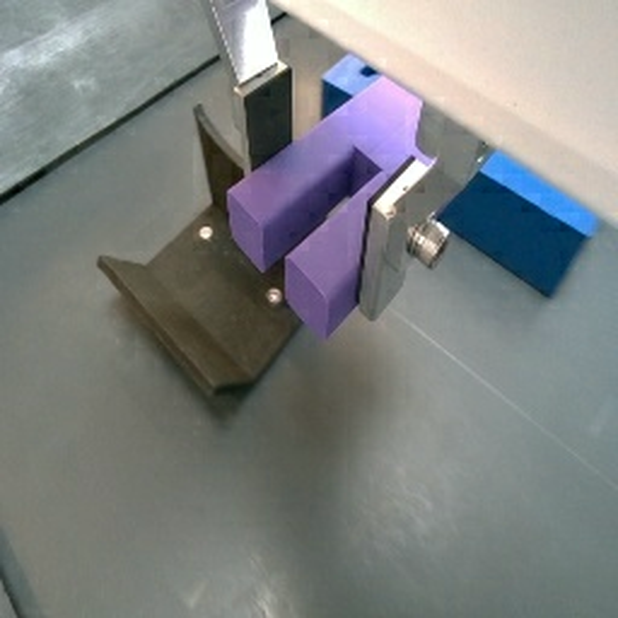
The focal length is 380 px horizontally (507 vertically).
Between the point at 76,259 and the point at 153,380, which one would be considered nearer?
the point at 153,380

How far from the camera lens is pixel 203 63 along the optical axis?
1.430ft

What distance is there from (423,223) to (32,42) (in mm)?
413

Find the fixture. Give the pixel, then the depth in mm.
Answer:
(208, 302), 275 mm

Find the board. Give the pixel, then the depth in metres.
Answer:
(520, 213), 0.266 metres

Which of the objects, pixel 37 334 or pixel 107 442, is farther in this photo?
pixel 37 334

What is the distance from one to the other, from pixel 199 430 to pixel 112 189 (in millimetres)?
209

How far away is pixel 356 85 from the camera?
1.071 feet

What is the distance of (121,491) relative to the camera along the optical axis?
22.2 centimetres

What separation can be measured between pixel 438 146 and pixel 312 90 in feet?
1.151

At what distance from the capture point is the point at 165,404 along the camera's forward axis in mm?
247

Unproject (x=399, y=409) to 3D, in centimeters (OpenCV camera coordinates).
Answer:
(6.3, 4.8, 24.3)

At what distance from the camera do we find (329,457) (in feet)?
0.751

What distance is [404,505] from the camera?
0.707 ft

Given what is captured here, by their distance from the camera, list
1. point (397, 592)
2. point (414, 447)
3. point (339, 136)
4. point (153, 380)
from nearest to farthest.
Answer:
1. point (339, 136)
2. point (397, 592)
3. point (414, 447)
4. point (153, 380)

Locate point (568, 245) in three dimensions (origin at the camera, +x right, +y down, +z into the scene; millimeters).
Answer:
(180, -32, 252)

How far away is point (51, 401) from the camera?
0.249 m

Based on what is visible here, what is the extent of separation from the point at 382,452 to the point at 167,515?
0.424 feet

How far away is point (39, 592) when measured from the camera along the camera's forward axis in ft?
0.652
